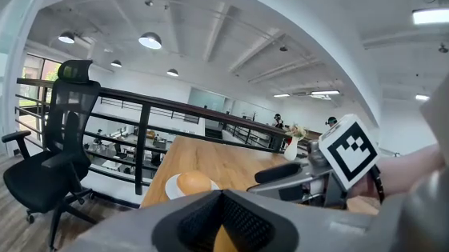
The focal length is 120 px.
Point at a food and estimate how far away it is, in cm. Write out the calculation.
Location: (192, 182)
Endpoints: (178, 185), (209, 179)
Apparent size = sqrt((209 - 178)^2 + (185 - 179)^2) = 32 px
Actual size ≈ 7.8 cm
Distance = focal length * actual size / apparent size = 120 * 7.8 / 32 = 29.2 cm
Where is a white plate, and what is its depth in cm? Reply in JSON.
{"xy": [172, 191], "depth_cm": 28.0}
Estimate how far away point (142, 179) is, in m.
0.94
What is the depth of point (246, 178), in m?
0.47
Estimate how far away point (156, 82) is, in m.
5.66
